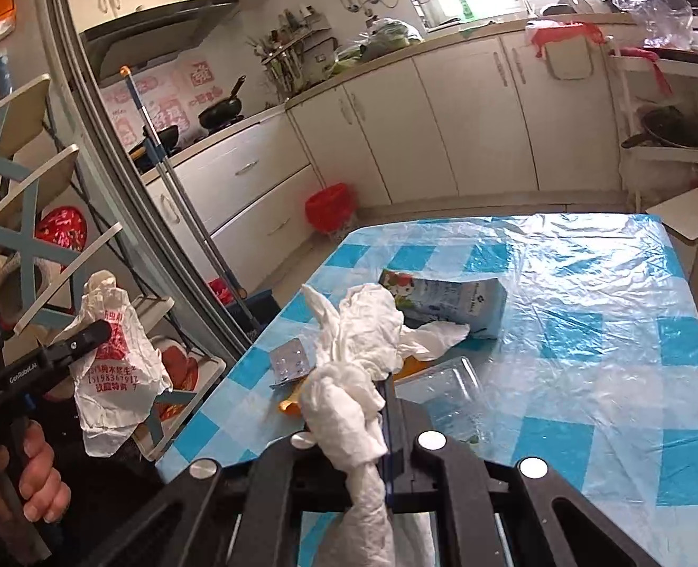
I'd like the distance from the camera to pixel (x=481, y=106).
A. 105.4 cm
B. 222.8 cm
A. 105.4 cm
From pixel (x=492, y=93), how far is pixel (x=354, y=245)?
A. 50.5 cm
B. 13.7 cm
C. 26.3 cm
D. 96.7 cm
D. 96.7 cm
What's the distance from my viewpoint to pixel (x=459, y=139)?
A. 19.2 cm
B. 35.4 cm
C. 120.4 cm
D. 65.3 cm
C. 120.4 cm
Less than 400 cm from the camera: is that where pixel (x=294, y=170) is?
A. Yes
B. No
A. Yes
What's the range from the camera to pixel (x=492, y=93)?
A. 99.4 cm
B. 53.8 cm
A. 99.4 cm
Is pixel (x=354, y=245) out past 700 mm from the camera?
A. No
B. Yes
A. No
